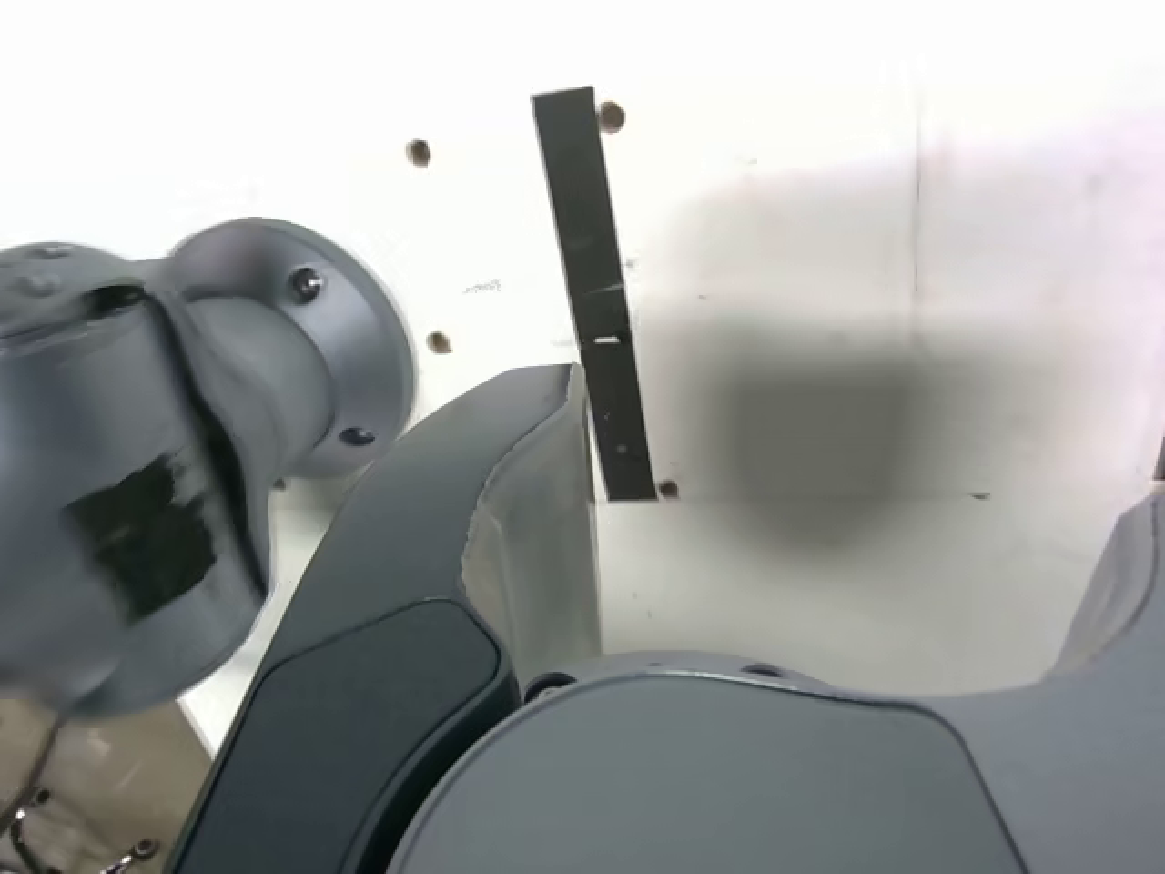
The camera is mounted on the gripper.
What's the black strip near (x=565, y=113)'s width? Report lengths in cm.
Roughly 1.8 cm.
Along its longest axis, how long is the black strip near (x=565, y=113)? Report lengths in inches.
Roughly 5.8 in.
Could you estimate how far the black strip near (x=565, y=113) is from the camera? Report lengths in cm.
Roughly 21.8 cm.
